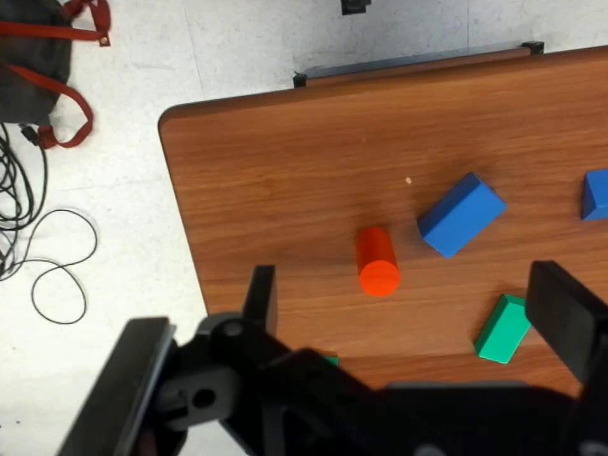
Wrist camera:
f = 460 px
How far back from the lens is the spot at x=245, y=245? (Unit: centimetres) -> 40.0
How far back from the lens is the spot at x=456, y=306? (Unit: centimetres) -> 40.1
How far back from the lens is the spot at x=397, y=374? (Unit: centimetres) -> 43.8
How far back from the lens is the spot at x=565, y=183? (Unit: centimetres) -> 35.1
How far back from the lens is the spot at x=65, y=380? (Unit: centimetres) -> 153.7
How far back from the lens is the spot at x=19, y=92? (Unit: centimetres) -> 103.6
